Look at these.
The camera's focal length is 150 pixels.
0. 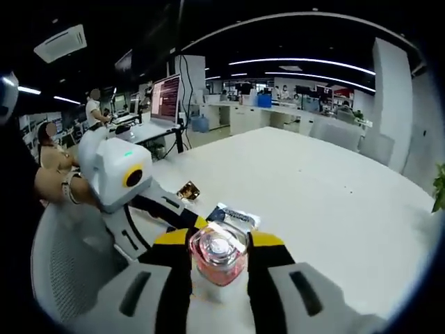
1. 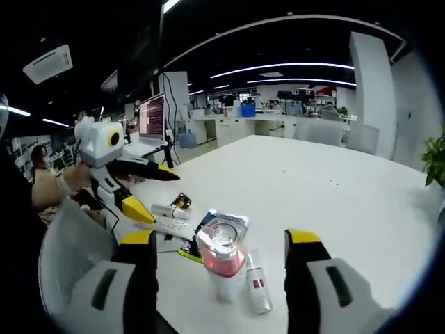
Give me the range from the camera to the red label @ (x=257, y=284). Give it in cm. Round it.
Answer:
16
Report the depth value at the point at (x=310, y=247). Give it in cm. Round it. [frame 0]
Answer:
23
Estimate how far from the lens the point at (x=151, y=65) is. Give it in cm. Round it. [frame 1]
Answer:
40
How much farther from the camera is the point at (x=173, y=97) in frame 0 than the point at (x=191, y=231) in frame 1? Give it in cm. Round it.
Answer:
26
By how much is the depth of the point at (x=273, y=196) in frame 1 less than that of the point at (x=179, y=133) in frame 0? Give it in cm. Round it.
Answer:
38
